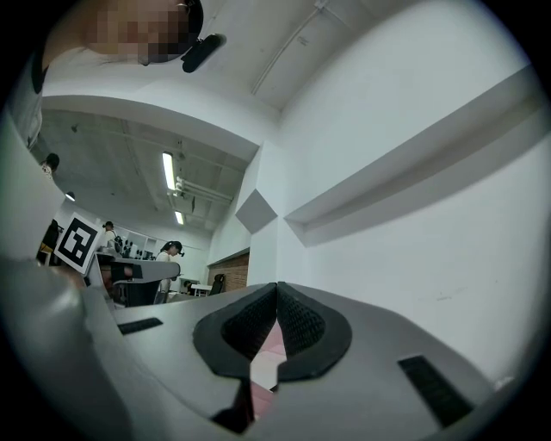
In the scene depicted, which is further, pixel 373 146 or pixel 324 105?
pixel 324 105

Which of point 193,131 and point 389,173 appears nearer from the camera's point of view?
point 389,173

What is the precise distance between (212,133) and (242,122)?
0.302 meters

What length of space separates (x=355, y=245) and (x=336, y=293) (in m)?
0.225

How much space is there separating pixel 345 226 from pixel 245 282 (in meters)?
1.305

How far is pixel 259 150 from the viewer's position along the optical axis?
0.974 metres

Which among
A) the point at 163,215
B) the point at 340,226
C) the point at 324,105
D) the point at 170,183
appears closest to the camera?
the point at 340,226

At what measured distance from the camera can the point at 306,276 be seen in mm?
658

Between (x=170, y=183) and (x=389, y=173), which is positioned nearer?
(x=389, y=173)

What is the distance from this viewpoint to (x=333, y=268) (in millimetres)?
542

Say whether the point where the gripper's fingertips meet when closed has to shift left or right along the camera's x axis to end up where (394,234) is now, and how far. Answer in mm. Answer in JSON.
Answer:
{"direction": "right", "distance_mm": 417}

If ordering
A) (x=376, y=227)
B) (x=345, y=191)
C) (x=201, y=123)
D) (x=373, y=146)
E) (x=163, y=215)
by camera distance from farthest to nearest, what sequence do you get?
(x=163, y=215), (x=201, y=123), (x=345, y=191), (x=376, y=227), (x=373, y=146)

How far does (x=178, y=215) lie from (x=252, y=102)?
15.712ft

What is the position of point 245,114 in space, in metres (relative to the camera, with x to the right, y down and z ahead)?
(-0.309, -1.059, 1.085)

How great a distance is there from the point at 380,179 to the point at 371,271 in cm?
34.6

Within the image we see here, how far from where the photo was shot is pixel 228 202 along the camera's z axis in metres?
3.078

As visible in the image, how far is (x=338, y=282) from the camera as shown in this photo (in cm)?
49.9

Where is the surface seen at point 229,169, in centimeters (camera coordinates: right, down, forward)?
(-96.7, -102.7, 249.4)

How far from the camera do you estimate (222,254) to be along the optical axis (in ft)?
7.619

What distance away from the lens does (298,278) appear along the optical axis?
63.2 centimetres

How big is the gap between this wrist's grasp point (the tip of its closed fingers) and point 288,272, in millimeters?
561

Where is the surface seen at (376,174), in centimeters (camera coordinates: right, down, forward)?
(36.0, -16.1, 38.7)

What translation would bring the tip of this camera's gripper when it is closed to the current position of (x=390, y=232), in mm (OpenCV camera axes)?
(411, -4, 267)

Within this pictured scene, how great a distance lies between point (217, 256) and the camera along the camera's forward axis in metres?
2.931

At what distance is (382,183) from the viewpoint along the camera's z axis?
1.385ft

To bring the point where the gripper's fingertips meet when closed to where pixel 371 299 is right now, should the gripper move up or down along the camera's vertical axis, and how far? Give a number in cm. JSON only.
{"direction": "down", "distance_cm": 23.3}

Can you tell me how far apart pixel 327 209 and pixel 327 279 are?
33.9 cm
